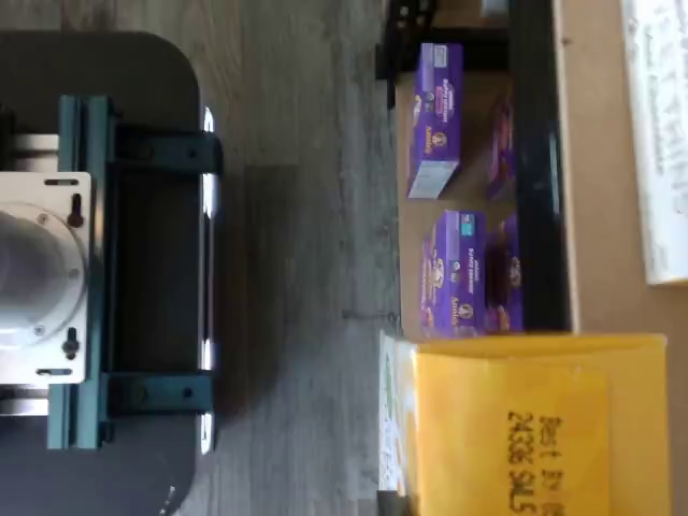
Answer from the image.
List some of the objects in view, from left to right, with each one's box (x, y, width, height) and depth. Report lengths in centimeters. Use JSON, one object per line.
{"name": "purple box", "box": [407, 43, 56, 156], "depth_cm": 73.9}
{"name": "purple box", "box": [420, 211, 66, 127], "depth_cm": 71.8}
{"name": "purple box", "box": [486, 215, 38, 118], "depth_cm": 79.7}
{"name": "purple box", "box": [487, 96, 28, 104], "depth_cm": 84.5}
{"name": "white box", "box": [621, 0, 67, 285], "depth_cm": 25.3}

